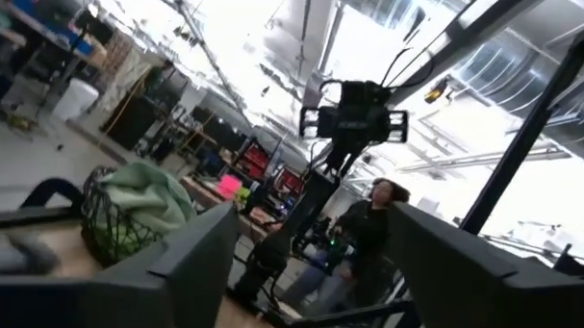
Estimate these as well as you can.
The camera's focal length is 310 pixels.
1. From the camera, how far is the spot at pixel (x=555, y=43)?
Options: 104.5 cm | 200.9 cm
200.9 cm
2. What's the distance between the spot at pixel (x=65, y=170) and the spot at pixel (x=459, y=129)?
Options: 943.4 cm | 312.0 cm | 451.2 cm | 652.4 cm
451.2 cm
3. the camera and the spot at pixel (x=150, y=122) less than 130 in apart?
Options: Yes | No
No
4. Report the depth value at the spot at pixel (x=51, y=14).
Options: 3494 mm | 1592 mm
3494 mm
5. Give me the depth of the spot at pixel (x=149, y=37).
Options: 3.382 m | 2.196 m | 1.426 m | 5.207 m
5.207 m
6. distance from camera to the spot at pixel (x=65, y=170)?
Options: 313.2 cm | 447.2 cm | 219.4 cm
313.2 cm
